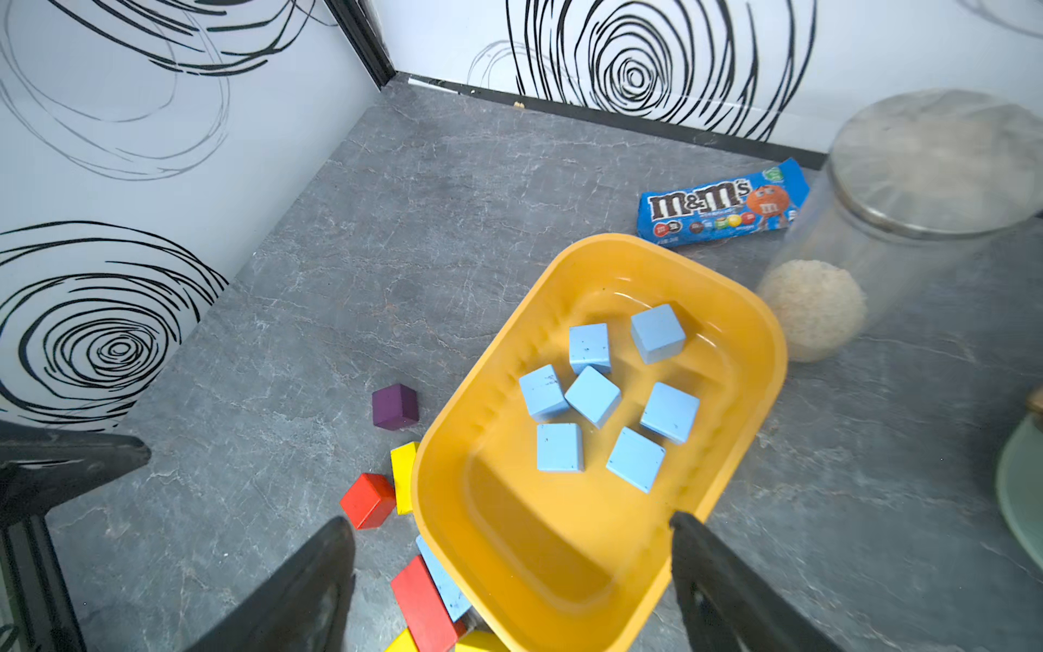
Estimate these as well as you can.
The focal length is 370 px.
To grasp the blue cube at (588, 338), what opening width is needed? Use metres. approximately 0.030 metres
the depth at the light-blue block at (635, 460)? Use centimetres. approximately 24.4 centimetres
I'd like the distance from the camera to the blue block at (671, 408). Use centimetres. approximately 24.9 centimetres
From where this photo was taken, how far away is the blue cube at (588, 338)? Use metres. approximately 0.286 metres
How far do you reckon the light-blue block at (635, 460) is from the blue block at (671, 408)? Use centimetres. approximately 4.1 centimetres
